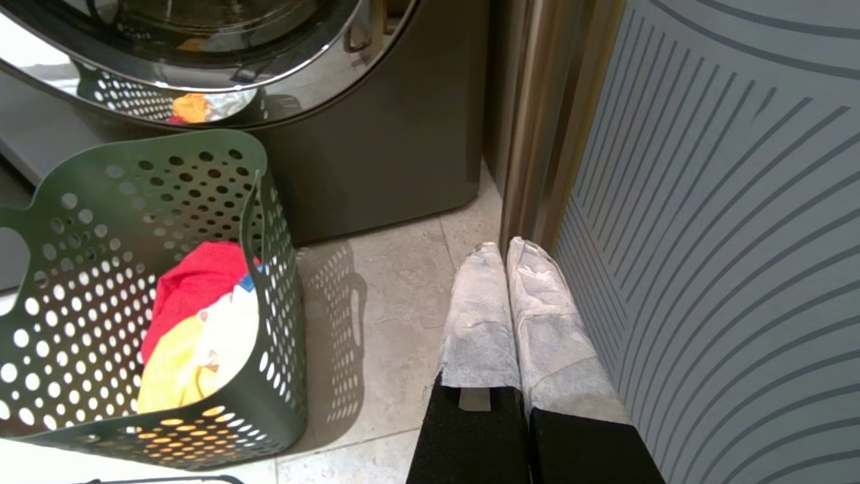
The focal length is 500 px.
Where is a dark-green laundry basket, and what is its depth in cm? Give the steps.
Pixel: (88, 251)
Endpoints: (140, 139), (140, 462)
Size in the image = 462 - 139 = 323 px
Real size ~ 39.9 cm
Distance = focal length * real size / size in the image = 500 * 39.9 / 323 = 61.8 cm
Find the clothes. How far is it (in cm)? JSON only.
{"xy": [195, 319], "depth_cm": 71.6}
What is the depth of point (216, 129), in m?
0.637
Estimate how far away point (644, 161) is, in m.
0.298
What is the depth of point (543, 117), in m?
0.260
